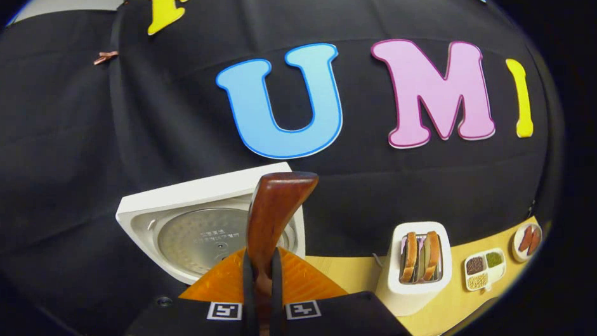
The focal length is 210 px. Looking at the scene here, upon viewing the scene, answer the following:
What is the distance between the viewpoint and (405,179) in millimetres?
504

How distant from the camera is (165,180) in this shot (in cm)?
57.1

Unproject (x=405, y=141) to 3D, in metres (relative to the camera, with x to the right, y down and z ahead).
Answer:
(0.280, -0.072, 0.472)

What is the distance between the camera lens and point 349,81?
448mm

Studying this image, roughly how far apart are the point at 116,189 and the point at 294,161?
63.9 centimetres

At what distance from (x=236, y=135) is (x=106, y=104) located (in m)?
0.524

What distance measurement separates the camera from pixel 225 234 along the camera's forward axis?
0.230m

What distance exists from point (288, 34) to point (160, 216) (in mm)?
521

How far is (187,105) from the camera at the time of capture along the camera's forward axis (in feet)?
1.641

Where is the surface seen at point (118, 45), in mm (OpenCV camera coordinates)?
(-657, -533, 397)

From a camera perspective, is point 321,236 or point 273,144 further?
point 321,236

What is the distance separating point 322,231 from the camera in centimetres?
59.7

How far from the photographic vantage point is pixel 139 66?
0.443 m

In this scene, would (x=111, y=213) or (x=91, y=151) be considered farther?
(x=111, y=213)

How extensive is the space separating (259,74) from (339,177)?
36.5 centimetres

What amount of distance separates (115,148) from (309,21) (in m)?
0.753

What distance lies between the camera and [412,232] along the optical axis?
1.090 feet

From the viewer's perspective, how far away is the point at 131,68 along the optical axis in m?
0.441

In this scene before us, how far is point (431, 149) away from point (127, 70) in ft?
3.296

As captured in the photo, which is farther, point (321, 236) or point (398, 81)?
point (321, 236)

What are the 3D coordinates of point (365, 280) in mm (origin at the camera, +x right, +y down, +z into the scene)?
(181, 317, 417)
